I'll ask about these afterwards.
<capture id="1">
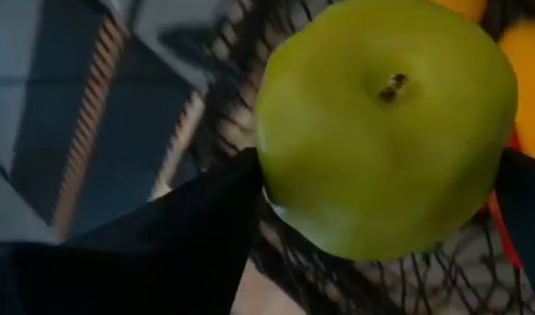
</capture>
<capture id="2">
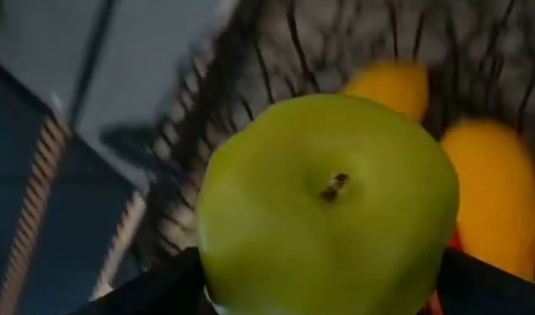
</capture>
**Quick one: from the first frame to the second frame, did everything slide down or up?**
down

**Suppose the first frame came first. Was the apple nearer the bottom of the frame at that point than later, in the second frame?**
no

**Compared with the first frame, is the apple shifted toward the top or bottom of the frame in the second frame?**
bottom

